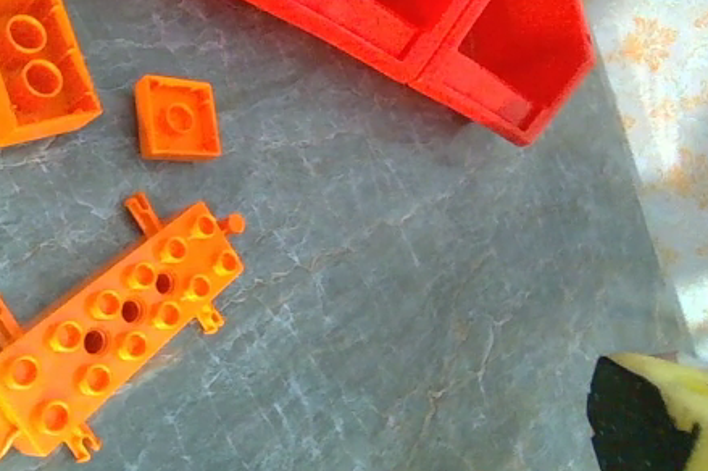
The along-axis distance from the fingertips to the orange studded plate near (x=105, y=331) works out to 86 mm.
Measured against the claw, the orange studded plate near (x=105, y=331) lies left.
